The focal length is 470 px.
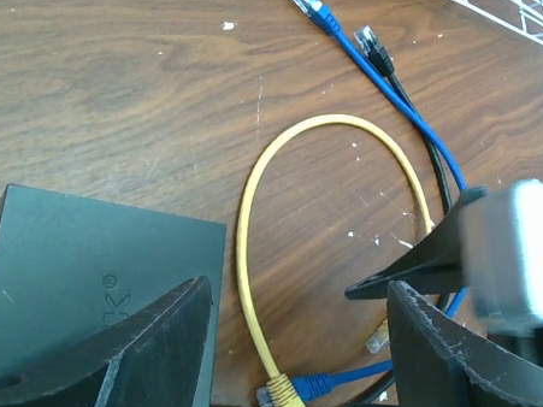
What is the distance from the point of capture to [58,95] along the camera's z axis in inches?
9.56

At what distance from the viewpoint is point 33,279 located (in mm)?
199

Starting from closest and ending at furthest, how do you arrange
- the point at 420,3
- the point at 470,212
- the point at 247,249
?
the point at 470,212, the point at 247,249, the point at 420,3

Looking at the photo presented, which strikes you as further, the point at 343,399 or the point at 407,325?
the point at 343,399

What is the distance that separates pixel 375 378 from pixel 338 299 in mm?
63

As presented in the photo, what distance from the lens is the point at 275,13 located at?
1.074 feet

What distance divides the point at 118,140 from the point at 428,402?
0.21 meters

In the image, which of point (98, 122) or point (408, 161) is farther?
point (408, 161)

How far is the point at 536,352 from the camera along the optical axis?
0.393ft

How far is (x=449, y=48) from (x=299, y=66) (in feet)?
0.64

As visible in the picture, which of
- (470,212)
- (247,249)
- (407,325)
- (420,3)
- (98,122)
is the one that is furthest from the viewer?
(420,3)

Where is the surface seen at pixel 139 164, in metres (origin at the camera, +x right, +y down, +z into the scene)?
(-0.069, -0.021, 0.258)

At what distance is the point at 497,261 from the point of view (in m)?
0.12

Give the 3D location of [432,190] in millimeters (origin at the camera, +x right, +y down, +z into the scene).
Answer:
(137, -11, 386)

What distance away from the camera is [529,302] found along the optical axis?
0.366ft

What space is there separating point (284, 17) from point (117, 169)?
164 mm

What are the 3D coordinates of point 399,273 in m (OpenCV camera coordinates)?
(0.067, 0.037, 0.242)

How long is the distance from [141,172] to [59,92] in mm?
54

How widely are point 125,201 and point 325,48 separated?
7.43 inches

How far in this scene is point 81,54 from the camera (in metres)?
0.25

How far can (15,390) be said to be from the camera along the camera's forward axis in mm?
69

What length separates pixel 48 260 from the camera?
204mm
